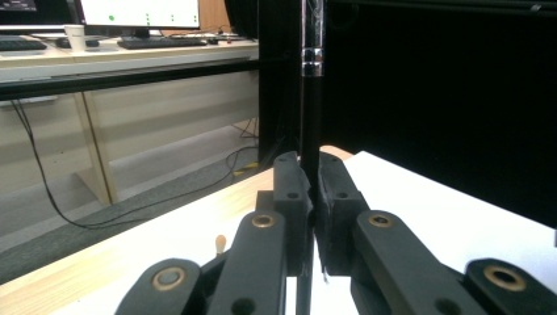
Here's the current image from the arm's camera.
Can you tell me whether the spot at pixel (372, 148) or the spot at pixel (442, 218) is closer to the camera?
The spot at pixel (442, 218)
Can you tell me whether the spot at pixel (235, 74) or the spot at pixel (156, 130) is closer to the camera?
The spot at pixel (156, 130)
Can you tell me whether the spot at pixel (327, 177) or the spot at pixel (51, 239) is closer to the camera?
The spot at pixel (327, 177)
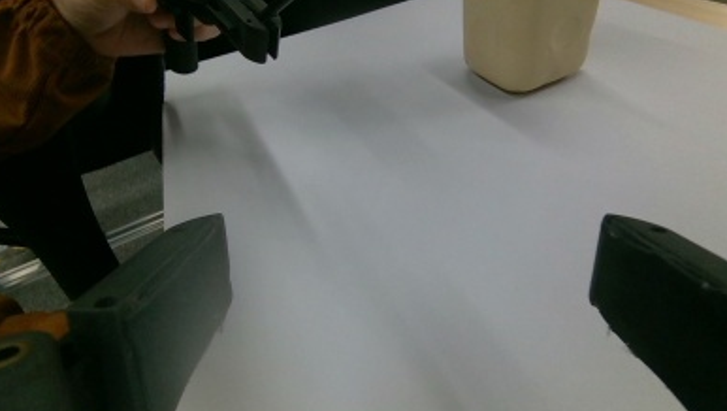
Can you tell me whether the spot at pixel (500, 295) or the spot at pixel (362, 223) is closer to the camera?
The spot at pixel (500, 295)
Can you tell me whether the spot at pixel (129, 202) or the spot at pixel (234, 8) is closer to the camera?
The spot at pixel (234, 8)
Can you tell me whether the spot at pixel (129, 46) or the spot at pixel (360, 65) is closer to the camera?
The spot at pixel (129, 46)
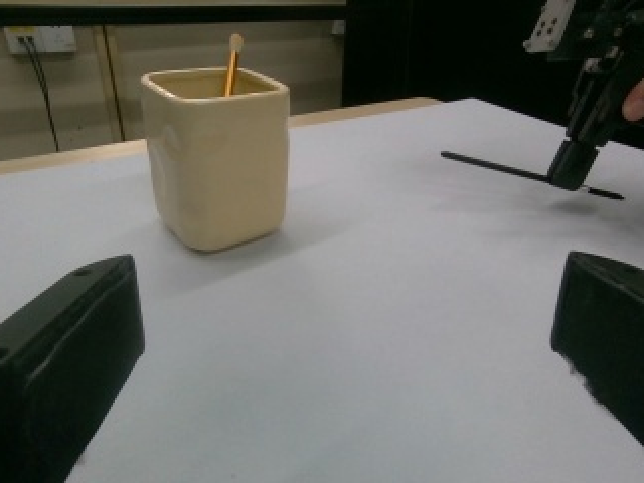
Can you tell me whether the spot at pixel (516, 93) or the spot at pixel (453, 451) is closer to the camera?
The spot at pixel (453, 451)
Can you tell me whether the spot at pixel (530, 57) or the spot at pixel (610, 145) is closer to the camera?
The spot at pixel (610, 145)
Can you tell me whether the spot at pixel (538, 81) or the spot at pixel (39, 335) is closer to the camera?
The spot at pixel (39, 335)
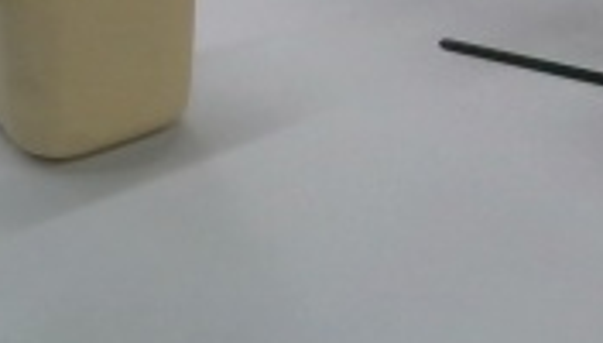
Can you tell me whether the spot at pixel (1, 303) or the spot at pixel (118, 231) is closer to the camera?
The spot at pixel (1, 303)
Can you tell me whether the spot at pixel (347, 248) or the spot at pixel (234, 46) is closer to the camera?
The spot at pixel (347, 248)
Can you tell me whether the spot at pixel (484, 94) or the spot at pixel (200, 245) is closer to the camera?
The spot at pixel (200, 245)
